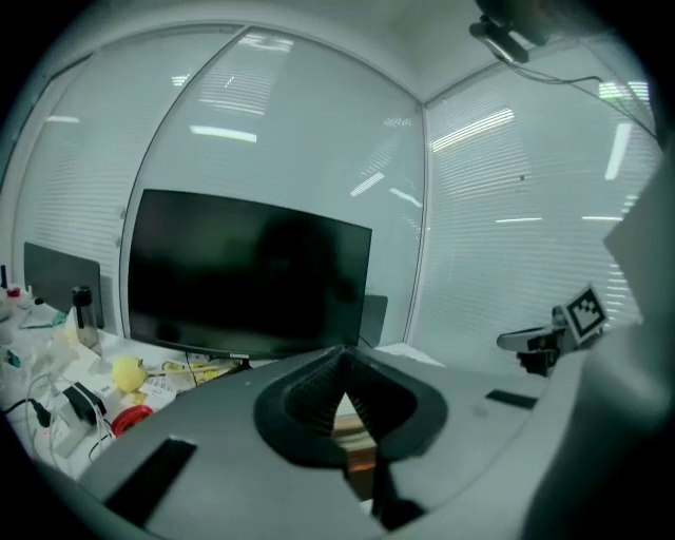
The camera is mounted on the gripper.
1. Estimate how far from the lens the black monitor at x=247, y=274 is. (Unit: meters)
0.319 m
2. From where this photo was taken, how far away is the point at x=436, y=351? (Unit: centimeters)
63.1 cm
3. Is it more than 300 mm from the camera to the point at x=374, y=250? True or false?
true
